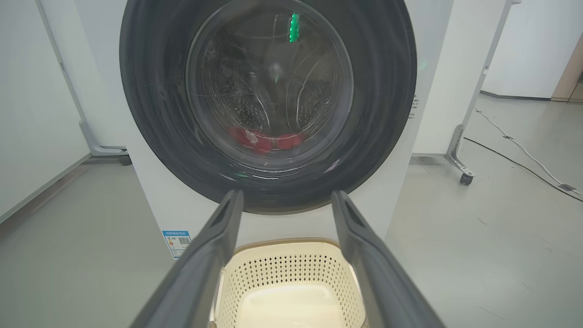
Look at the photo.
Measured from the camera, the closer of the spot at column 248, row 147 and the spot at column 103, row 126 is the spot at column 248, row 147.
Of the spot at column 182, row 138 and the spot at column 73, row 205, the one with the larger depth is the spot at column 73, row 205.
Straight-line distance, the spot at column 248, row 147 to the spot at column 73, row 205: 0.834 metres.
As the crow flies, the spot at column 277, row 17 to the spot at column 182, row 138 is 0.267 metres.
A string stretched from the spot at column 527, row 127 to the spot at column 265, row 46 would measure 2.484 metres.
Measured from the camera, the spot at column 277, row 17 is 0.348 metres away.
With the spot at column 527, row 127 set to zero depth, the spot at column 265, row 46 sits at -1.412 metres.
